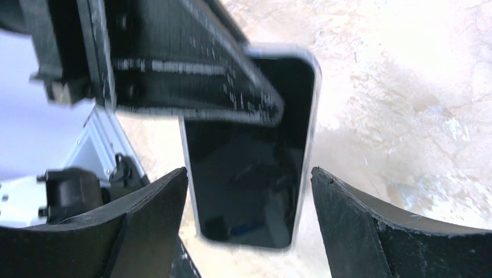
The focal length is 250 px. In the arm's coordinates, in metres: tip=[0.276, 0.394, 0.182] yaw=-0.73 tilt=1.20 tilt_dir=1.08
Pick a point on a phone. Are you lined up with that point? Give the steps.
Phone: at (246, 159)
Spot straight below the gripper: (254, 188)
Gap right in the image ≈ 0.003 m
Gap up in the image ≈ 0.015 m
Image right, in the arm's axes = (cos(yaw), sin(yaw)) = (cos(-0.73), sin(-0.73)) = (0.745, -0.667)
Image up, in the arm's axes = (-sin(yaw), cos(yaw)) = (0.667, 0.745)
Move = gap right * image right + gap up * image up = 0.003 * (0.745, -0.667) + 0.015 * (0.667, 0.745) = (0.012, 0.009) m
Goal = tip + move = (0.276, 0.394) + (0.012, 0.009) = (0.288, 0.403) m
Distance to move = sqrt(0.012^2 + 0.009^2) = 0.015 m
Lined up (within 0.02 m)? 0.015 < 0.02, so yes
